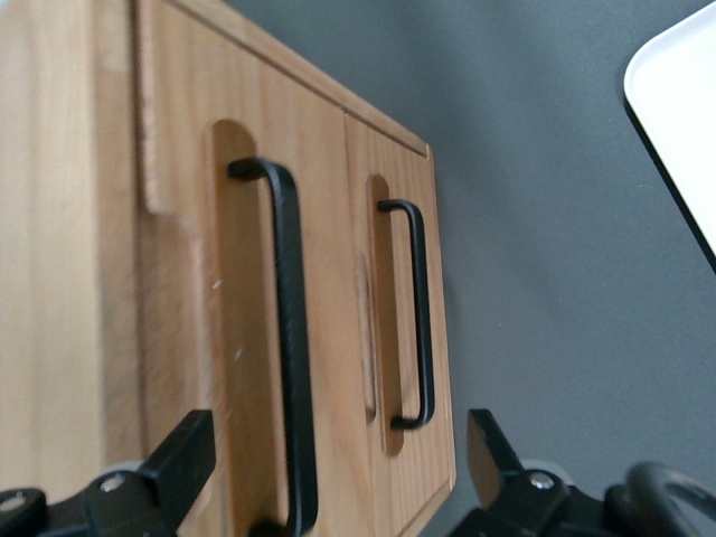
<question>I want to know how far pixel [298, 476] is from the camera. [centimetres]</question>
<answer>17.1</answer>
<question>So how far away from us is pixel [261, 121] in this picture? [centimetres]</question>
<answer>21.0</answer>
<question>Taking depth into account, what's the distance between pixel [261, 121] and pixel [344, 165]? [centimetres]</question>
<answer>7.6</answer>
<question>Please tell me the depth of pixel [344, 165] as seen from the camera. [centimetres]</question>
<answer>27.6</answer>
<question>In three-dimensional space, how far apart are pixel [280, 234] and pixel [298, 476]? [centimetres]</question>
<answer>9.7</answer>
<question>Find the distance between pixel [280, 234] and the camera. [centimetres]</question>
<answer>17.7</answer>
